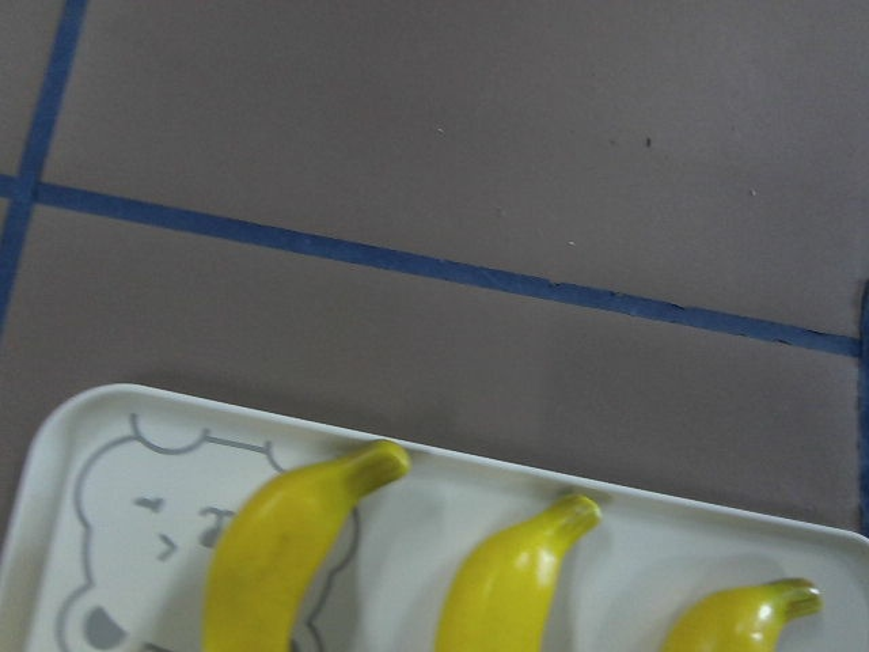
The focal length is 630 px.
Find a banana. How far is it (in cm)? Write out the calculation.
Position in the image: (276, 542)
Edge pixels: (242, 508), (320, 561)
Apparent span = sqrt((320 - 242)^2 + (561 - 508)^2) = 94 px
Actual span: about 3.6 cm
Distance from the camera = focal length * actual span / apparent span = 630 * 3.6 / 94 = 24.1 cm
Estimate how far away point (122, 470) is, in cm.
25.9
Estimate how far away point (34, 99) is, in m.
0.281
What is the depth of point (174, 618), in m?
0.253
